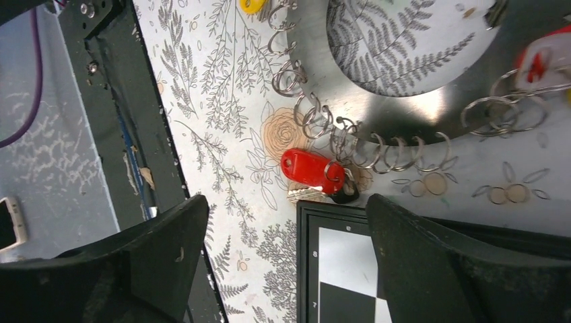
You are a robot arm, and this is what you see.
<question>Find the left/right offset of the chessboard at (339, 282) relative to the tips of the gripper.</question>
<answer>Right by 3.2 cm.</answer>
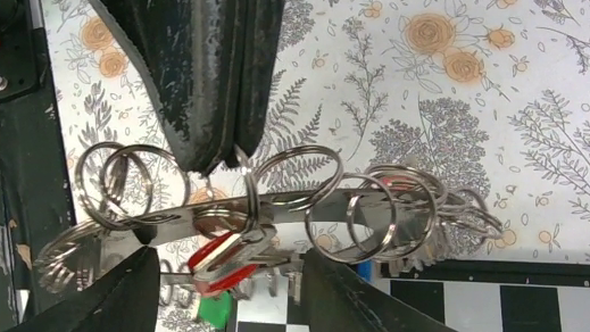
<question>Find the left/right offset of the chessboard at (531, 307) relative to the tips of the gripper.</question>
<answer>Right by 19.8 cm.</answer>
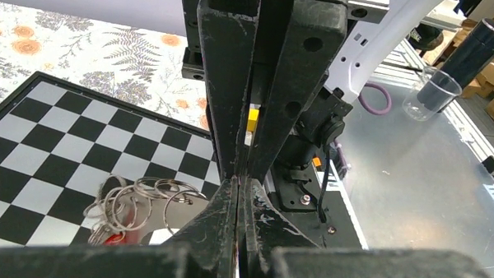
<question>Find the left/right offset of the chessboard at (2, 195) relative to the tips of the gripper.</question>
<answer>Left by 24.6 cm.</answer>
